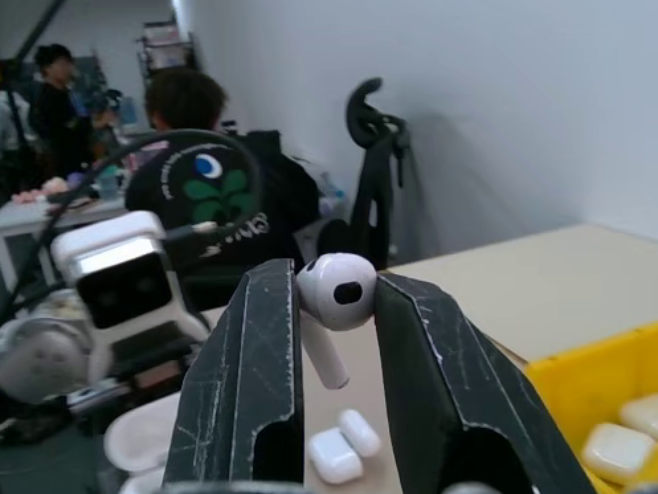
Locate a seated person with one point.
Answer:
[205,190]

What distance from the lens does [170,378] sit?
0.28 meters

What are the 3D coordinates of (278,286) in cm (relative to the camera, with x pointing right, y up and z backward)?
(-0.8, -0.6, -8.5)

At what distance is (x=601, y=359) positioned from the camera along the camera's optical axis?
1.320 feet

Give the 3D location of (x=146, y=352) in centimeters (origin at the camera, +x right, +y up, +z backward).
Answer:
(-9.7, -5.6, -27.3)

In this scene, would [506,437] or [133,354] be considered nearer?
[506,437]

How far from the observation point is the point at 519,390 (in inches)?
2.58

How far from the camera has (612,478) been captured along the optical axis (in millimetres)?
353

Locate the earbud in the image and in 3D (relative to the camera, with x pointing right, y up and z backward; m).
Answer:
(334,298), at (0.001, -0.009, -0.097)

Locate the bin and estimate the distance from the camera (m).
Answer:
(622, 388), 0.413 m

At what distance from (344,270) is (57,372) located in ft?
0.94

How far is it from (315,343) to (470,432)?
0.06 meters

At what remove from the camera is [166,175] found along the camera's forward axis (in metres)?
1.08

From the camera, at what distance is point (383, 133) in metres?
1.21

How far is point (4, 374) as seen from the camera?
0.32 meters

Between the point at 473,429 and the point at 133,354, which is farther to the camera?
the point at 133,354

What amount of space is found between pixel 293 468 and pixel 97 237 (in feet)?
0.72

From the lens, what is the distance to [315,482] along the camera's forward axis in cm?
39.0

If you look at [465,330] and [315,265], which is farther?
[315,265]

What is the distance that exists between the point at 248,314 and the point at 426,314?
25 millimetres
